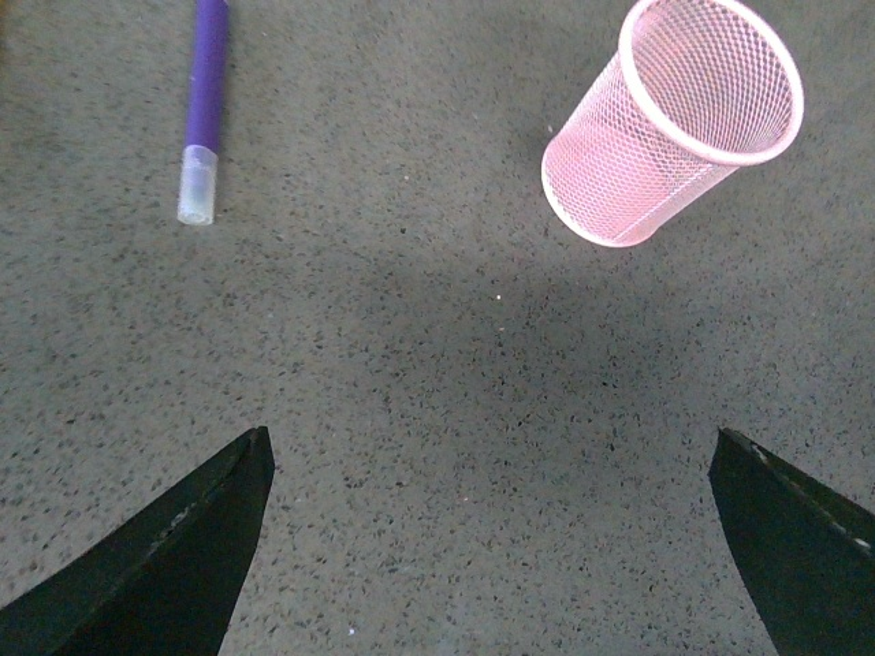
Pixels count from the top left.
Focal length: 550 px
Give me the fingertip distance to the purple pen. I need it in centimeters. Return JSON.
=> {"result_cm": 28.4}
